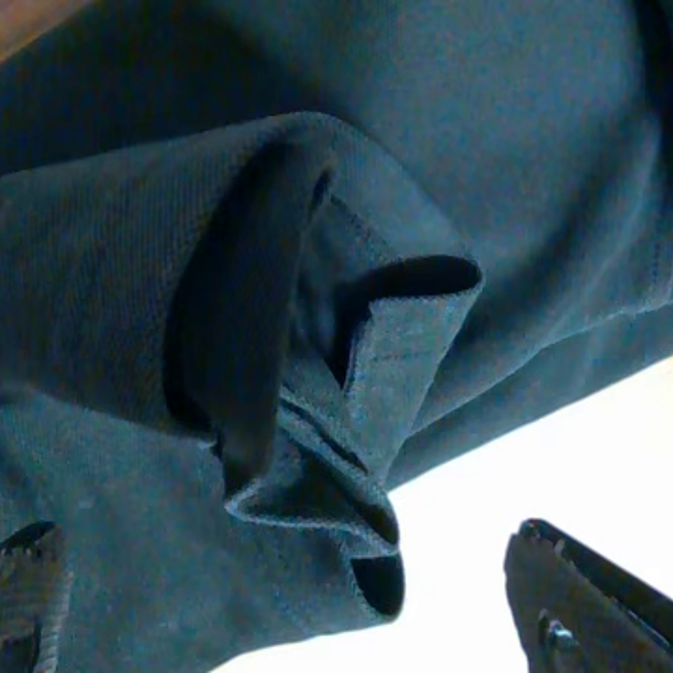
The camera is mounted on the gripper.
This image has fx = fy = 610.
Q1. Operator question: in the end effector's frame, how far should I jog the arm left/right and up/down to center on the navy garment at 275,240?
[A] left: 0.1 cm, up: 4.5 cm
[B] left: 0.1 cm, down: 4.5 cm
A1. [A] left: 0.1 cm, up: 4.5 cm

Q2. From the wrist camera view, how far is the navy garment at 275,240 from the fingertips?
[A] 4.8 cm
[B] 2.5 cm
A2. [A] 4.8 cm

